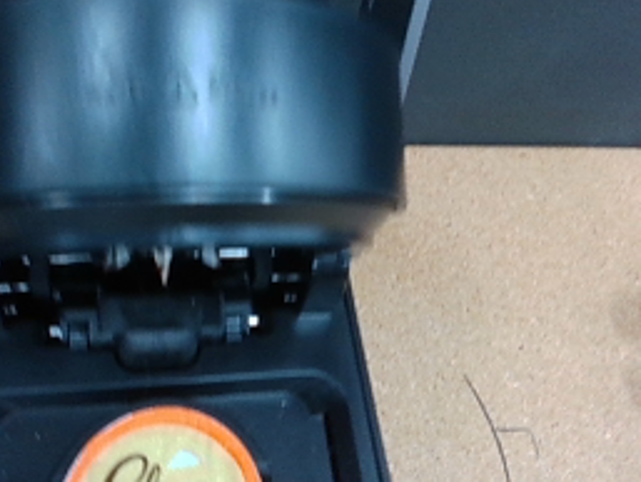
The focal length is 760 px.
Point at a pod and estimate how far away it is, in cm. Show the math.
Location: (160, 455)
Edge pixels: (86, 443), (243, 443)
Size in the image = 243 - 86 = 157 px
Real size ≈ 3.9 cm
Distance = focal length * real size / size in the image = 760 * 3.9 / 157 = 18.9 cm
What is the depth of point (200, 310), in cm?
19.2
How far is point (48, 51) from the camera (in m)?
0.121
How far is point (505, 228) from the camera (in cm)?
58.9
